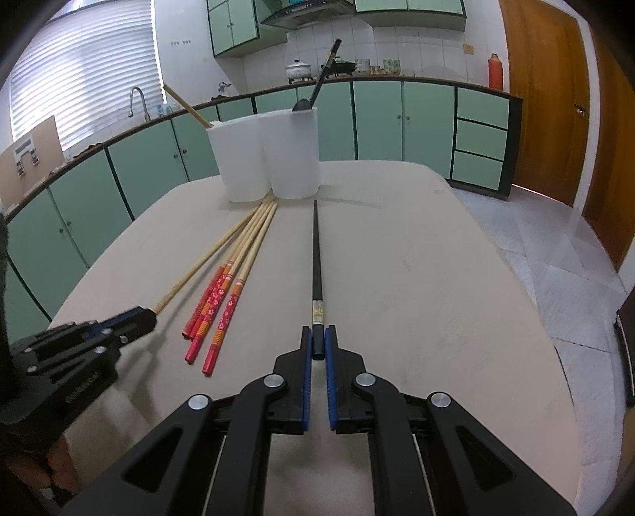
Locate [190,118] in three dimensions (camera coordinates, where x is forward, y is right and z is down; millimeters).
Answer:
(1313, -906, -1086)

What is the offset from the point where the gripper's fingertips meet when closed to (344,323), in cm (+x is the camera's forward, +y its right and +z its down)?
(3.5, 1.7, 0.0)

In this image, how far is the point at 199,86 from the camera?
169.4 centimetres

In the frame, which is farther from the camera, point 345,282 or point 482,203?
point 482,203

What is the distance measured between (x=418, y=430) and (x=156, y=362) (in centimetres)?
18.0

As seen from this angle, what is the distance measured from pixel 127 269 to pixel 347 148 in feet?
6.055

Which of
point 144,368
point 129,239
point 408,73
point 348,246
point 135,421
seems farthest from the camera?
point 408,73

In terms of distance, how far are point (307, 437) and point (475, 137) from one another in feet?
5.916

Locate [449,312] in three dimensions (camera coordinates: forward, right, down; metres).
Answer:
(0.157, 0.095, 0.031)

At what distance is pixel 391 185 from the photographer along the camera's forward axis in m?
0.333

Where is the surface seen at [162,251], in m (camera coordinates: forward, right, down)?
(0.273, -0.204, -0.025)

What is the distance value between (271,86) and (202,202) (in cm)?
262.5

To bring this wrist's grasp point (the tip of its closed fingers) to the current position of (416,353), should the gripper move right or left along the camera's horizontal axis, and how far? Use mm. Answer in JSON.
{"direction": "right", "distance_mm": 61}

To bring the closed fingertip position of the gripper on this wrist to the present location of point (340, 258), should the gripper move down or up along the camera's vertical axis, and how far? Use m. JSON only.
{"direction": "up", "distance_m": 0.047}

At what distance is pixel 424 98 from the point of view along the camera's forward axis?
1207 millimetres

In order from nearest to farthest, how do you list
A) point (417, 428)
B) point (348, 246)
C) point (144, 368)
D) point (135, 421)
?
point (417, 428) → point (135, 421) → point (144, 368) → point (348, 246)

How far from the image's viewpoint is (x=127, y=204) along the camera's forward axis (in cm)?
114.7

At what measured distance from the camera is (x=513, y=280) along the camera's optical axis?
0.167m

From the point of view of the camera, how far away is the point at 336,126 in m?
1.662

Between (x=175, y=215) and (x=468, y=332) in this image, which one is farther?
(x=175, y=215)

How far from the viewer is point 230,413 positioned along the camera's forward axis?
6.6 centimetres

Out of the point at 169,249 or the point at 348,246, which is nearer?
the point at 348,246

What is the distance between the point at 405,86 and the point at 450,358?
1.749 meters

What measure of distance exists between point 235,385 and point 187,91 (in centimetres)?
261.0

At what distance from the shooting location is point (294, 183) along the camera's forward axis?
0.315 meters

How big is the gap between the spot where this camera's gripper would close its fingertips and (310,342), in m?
0.020

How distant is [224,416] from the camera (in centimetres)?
6.4
